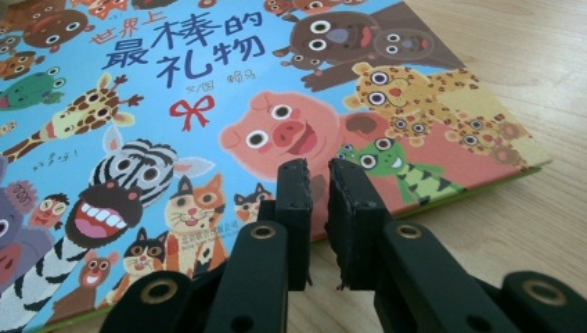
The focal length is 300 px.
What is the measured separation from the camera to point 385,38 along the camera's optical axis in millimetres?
160

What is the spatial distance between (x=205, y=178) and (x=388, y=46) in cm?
11.4

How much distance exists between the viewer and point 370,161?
12.2 centimetres

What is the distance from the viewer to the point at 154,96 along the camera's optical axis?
0.159 meters

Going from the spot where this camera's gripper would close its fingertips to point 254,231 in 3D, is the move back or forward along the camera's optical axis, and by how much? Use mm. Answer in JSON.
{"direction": "back", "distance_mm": 44}

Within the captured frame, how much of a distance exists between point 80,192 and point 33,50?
135 mm

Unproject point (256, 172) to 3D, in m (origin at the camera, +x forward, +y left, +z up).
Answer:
(0.126, 0.015, -0.003)

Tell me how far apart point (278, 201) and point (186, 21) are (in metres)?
0.169

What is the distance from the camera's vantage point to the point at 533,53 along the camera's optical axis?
170mm

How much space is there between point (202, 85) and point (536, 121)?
0.168m

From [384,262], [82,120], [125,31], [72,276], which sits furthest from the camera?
[125,31]

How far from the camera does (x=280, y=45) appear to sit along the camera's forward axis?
0.168 metres

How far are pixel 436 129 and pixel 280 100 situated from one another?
71mm

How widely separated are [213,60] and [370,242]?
0.454 ft

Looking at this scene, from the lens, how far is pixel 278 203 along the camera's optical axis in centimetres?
7.5

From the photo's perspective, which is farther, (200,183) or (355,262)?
(200,183)

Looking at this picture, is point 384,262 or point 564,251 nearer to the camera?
point 384,262

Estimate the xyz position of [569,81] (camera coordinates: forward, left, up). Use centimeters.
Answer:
(15.6, -14.5, 4.4)

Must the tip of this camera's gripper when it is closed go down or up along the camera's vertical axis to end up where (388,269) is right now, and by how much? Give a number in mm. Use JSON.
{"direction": "down", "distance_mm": 17}

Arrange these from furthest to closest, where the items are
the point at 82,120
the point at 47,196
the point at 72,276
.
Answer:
the point at 82,120 > the point at 47,196 > the point at 72,276

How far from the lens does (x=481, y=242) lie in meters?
0.120

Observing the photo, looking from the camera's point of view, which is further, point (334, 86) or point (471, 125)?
point (334, 86)

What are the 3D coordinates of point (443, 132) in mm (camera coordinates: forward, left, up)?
(125, -63, 14)

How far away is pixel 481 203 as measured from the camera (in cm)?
12.8

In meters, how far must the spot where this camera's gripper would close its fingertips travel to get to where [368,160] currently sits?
0.026

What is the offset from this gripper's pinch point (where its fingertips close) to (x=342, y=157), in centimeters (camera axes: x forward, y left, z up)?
(1.3, -1.2, 1.0)

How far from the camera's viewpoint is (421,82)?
0.462 feet
